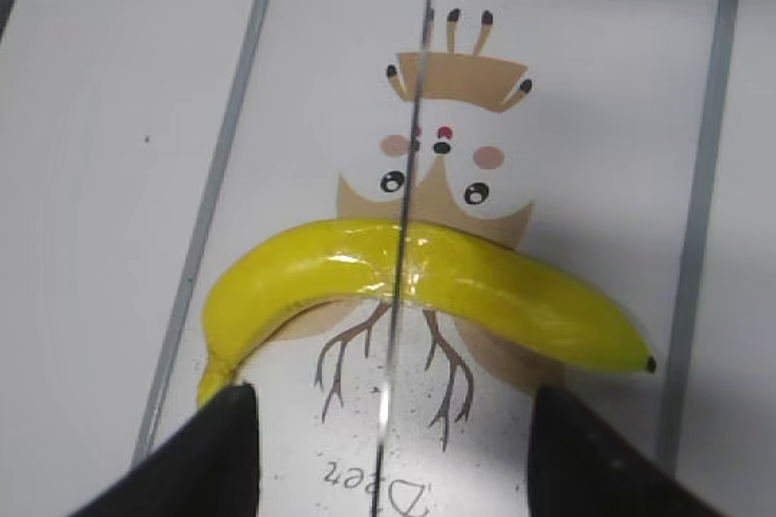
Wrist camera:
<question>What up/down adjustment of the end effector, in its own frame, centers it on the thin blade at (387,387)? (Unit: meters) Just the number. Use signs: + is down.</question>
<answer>0.086</answer>
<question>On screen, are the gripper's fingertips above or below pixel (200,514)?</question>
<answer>Above.</answer>
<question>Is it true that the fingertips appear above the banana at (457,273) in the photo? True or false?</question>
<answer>False.</answer>
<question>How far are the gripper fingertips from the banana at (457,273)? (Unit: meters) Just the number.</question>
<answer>0.155</answer>
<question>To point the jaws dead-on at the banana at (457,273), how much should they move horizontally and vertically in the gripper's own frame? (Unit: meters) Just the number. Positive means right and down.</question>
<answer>[0.026, 0.030]</answer>
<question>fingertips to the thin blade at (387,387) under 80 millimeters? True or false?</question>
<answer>False.</answer>
